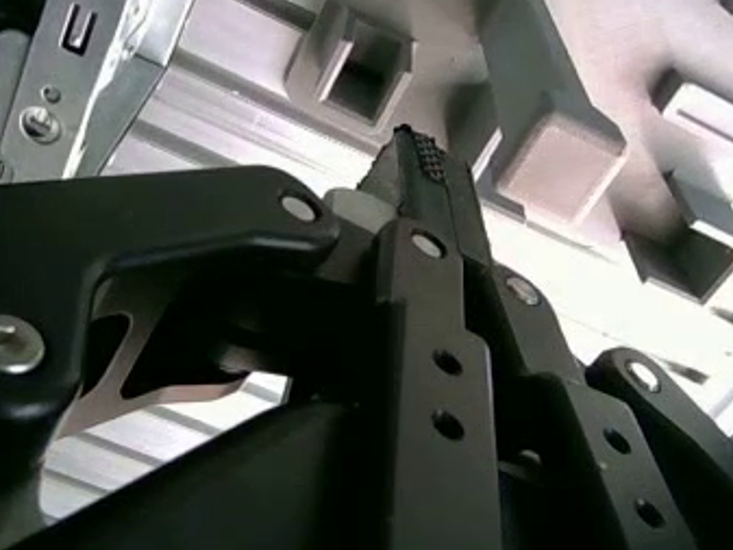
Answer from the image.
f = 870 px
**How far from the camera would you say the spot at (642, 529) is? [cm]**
8.5 centimetres.

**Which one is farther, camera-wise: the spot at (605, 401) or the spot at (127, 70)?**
The spot at (127, 70).

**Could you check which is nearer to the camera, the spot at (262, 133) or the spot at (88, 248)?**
The spot at (88, 248).

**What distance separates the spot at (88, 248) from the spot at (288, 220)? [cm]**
2.9 centimetres.

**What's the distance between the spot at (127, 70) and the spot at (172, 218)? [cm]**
25.9 centimetres.

